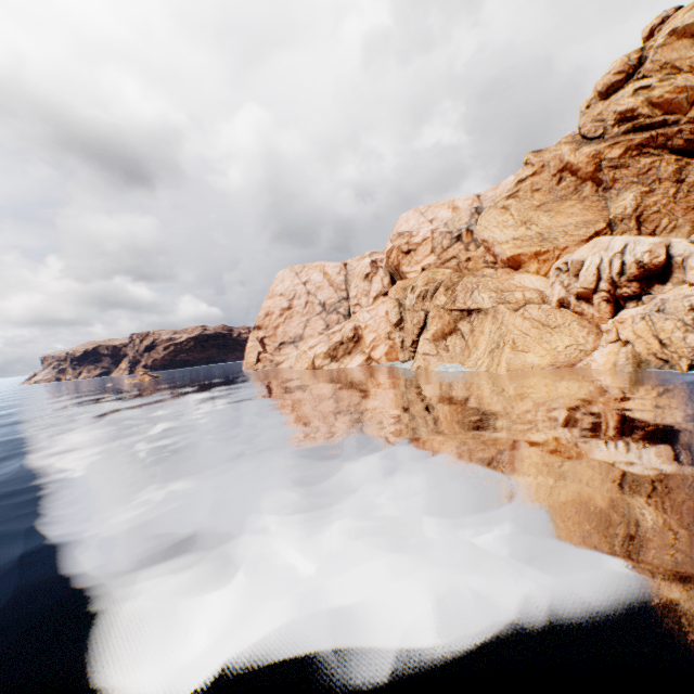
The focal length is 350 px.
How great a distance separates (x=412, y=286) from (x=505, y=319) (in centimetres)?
1633

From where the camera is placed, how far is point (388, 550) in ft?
32.0

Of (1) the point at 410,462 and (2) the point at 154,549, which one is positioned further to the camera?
(1) the point at 410,462

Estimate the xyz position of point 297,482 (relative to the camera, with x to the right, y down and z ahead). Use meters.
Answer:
(-2.14, 5.86, 15.06)

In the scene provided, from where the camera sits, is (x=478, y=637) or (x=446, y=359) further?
(x=446, y=359)

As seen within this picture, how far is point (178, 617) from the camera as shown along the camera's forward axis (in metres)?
8.13

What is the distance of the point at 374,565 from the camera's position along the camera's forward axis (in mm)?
9188

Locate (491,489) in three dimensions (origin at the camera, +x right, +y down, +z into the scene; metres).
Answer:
(5.23, 5.15, 12.53)

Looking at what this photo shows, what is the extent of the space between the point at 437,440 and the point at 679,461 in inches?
370

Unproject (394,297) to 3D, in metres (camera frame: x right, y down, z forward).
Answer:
(7.89, -8.25, 58.03)

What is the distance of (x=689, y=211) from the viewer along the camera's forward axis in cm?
3619

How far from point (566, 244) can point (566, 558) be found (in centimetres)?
4625

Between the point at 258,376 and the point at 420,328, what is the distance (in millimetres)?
31469

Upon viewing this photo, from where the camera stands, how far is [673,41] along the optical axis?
31891 millimetres

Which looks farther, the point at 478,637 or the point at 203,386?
the point at 203,386

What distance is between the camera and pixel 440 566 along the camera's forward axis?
8.85m

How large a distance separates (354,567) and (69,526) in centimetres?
1155

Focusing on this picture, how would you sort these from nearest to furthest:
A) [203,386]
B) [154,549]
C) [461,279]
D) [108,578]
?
1. [108,578]
2. [154,549]
3. [461,279]
4. [203,386]

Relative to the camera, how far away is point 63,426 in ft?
115

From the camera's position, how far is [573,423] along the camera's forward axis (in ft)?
61.5

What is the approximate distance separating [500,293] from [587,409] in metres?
29.8

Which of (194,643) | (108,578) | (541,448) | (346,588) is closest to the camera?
(194,643)

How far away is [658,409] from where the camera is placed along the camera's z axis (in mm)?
19531
